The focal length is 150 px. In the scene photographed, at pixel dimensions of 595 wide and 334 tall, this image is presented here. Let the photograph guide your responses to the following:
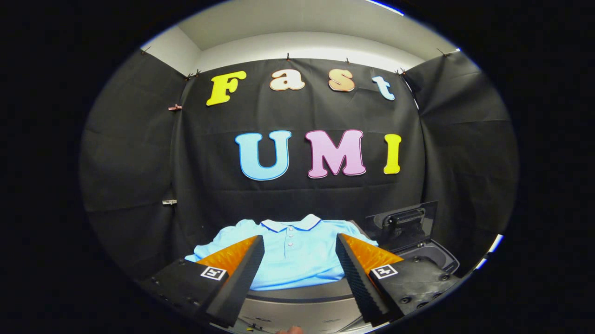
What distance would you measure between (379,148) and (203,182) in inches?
45.11

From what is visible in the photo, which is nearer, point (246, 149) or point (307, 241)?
point (307, 241)

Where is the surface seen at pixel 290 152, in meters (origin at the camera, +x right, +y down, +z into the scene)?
(-0.062, -0.105, 0.835)

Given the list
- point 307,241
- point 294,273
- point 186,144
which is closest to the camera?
point 294,273

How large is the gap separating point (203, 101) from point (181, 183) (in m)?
0.66

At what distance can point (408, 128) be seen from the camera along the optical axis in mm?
877

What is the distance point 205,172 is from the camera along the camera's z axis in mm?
793

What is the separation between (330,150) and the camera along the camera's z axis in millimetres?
849

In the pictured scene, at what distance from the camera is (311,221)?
1.207 ft

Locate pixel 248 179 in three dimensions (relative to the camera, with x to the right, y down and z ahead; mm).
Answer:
(-304, 66, 816)

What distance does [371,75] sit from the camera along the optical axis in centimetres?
86.4

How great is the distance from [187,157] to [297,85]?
2.943 feet

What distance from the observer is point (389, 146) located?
86.8 cm

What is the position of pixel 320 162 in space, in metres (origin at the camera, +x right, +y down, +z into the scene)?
(0.109, -0.046, 0.847)

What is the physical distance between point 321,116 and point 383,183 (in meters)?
0.63

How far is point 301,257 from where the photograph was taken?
23.0 cm

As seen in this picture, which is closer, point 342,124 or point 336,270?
point 336,270

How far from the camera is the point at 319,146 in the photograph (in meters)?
0.85

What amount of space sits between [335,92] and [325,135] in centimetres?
36.9

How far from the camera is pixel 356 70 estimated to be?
858 millimetres

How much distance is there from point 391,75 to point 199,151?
5.536 feet

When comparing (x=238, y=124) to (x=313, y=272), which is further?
(x=238, y=124)

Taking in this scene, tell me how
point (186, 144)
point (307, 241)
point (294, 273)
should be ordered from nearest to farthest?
point (294, 273) → point (307, 241) → point (186, 144)
